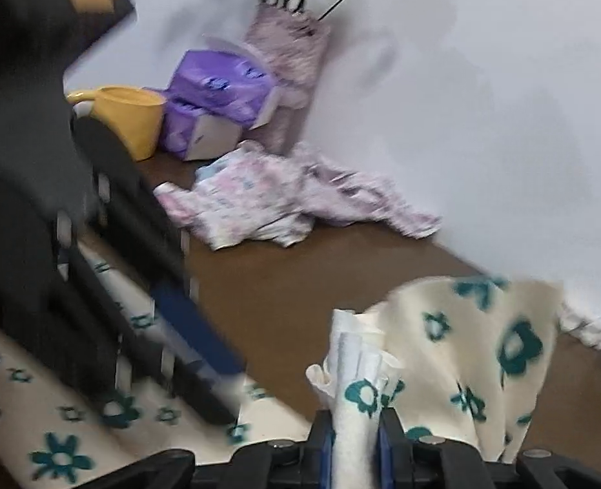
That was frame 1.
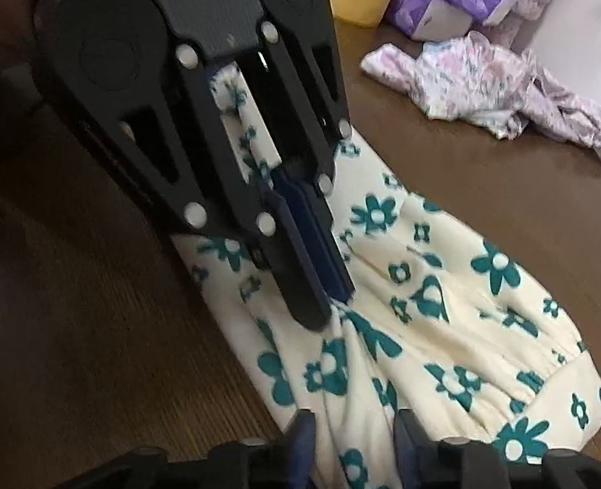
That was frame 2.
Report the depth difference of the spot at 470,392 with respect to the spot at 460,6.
-37.5 centimeters
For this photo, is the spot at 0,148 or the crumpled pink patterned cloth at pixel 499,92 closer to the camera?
the spot at 0,148
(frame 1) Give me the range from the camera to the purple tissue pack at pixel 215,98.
60.0 centimeters
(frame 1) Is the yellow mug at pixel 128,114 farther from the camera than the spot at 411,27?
no
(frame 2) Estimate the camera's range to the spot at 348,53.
47.4 centimeters
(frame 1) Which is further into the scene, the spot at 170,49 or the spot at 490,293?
the spot at 170,49
